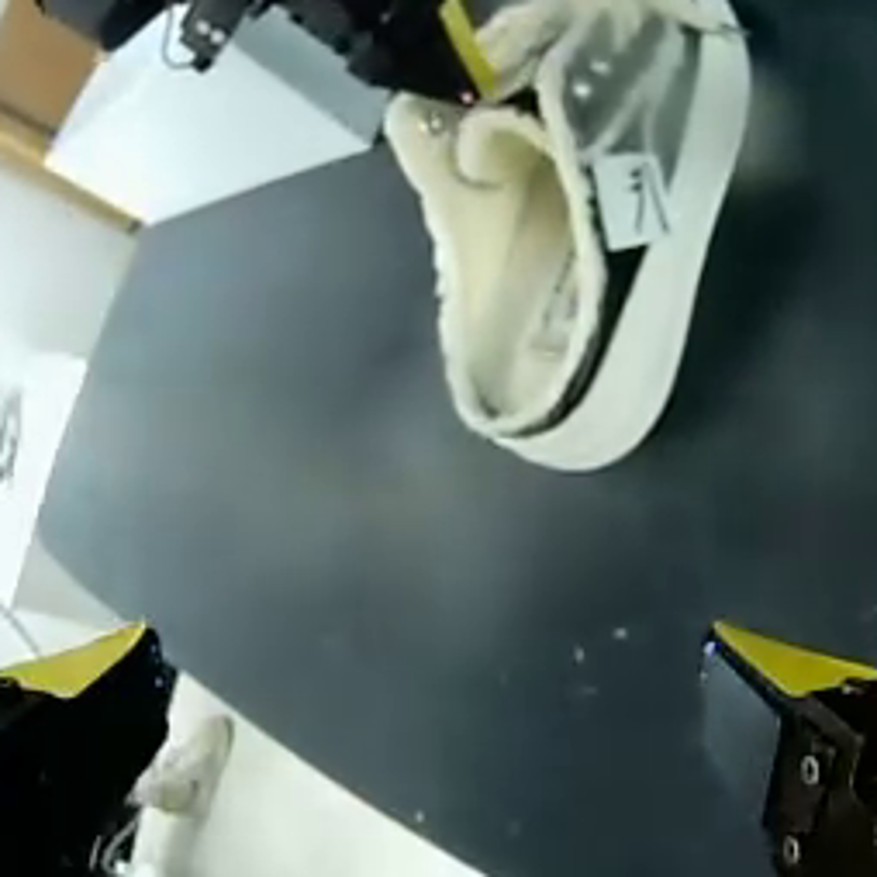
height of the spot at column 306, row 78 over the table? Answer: approximately 69 mm
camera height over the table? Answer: approximately 241 mm
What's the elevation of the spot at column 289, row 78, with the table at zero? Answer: approximately 80 mm
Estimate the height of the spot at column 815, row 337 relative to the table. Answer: approximately 0 mm
